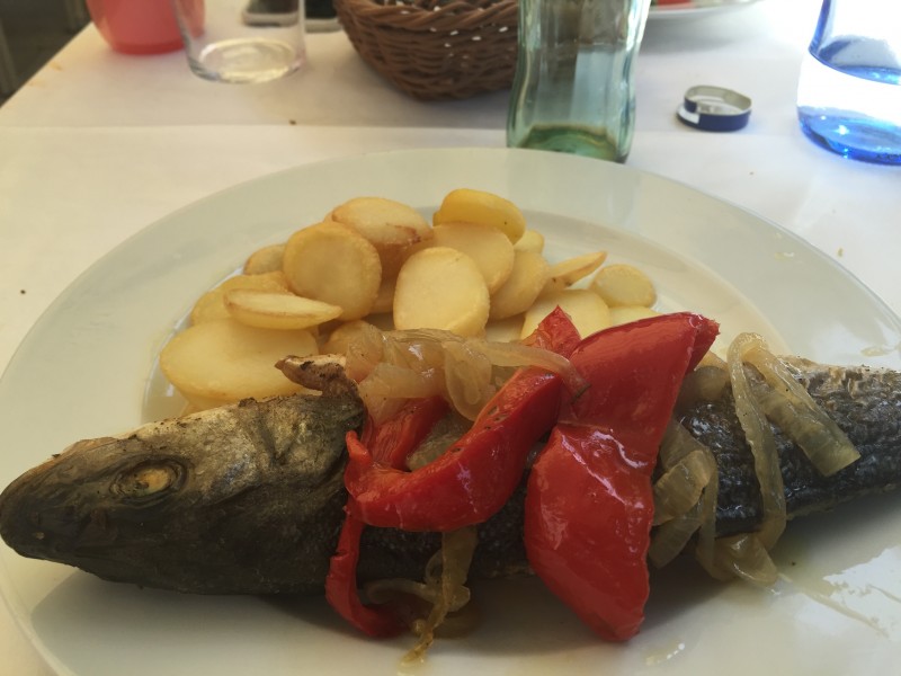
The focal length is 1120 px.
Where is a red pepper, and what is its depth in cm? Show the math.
Location: (609, 469)
Opposite edges: (576, 611), (648, 320)
Size in pixels = √((648 - 576)² + (611 - 320)²) = 300 px
True size ≈ 7.8 cm
Distance = focal length · true size / size in pixels = 1120 · 7.8 / 300 = 29.1 cm
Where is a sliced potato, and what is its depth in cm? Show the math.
Location: (231, 361)
Opposite edges: (160, 366), (314, 353)
Size in pixels = √((314 - 160)² + (366 - 353)²) = 155 px
True size ≈ 4.9 cm
Distance = focal length · true size / size in pixels = 1120 · 4.9 / 155 = 35.4 cm
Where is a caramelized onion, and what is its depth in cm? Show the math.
Location: (439, 368)
Opposite edges: (347, 368), (577, 371)
Size in pixels = √((577 - 347)² + (371 - 368)²) = 230 px
True size ≈ 6.4 cm
Distance = focal length · true size / size in pixels = 1120 · 6.4 / 230 = 31.2 cm
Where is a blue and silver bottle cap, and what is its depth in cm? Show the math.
Location: (715, 108)
Opposite edges: (679, 106), (750, 112)
Size in pixels = √((750 - 679)² + (112 - 106)²) = 71 px
True size ≈ 3.6 cm
Distance = focal length · true size / size in pixels = 1120 · 3.6 / 71 = 56.8 cm
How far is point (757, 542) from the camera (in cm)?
30.9
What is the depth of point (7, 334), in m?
0.399
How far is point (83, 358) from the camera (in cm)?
35.9
